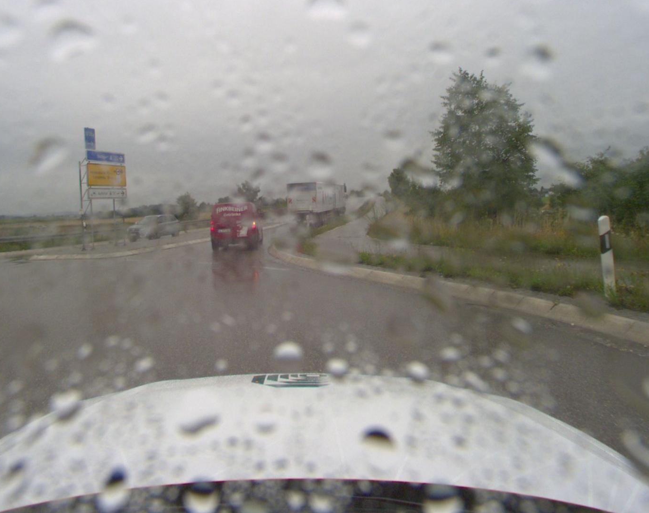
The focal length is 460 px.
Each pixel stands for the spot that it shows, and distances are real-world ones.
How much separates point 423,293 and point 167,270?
23.0 feet

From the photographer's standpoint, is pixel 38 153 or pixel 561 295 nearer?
pixel 561 295

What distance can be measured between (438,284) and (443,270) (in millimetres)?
568

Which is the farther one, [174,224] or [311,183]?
[311,183]

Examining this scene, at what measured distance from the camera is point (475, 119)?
54.5ft

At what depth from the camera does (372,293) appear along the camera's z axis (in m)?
7.94

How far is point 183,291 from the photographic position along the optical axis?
8618mm

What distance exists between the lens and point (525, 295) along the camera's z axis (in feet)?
22.2

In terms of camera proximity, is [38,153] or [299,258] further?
[38,153]

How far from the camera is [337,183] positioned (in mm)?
46618

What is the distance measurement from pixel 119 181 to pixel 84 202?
6.79 feet

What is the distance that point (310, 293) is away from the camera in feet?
26.2

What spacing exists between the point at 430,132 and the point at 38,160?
16181 millimetres

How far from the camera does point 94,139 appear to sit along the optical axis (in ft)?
61.9

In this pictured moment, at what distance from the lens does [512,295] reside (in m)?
6.91

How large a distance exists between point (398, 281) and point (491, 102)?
12045 mm

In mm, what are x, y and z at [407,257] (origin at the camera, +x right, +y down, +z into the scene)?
(1685, -7, 9928)

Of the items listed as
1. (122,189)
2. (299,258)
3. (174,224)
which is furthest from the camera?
(174,224)

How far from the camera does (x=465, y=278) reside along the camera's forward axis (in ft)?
27.0

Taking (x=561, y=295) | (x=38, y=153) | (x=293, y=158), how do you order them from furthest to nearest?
(x=293, y=158) → (x=38, y=153) → (x=561, y=295)

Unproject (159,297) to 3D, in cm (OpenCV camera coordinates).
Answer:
(-294, 71, 801)

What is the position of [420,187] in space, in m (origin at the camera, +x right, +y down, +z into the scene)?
(6.84, -5.05, 33.79)

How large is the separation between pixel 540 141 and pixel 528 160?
83cm
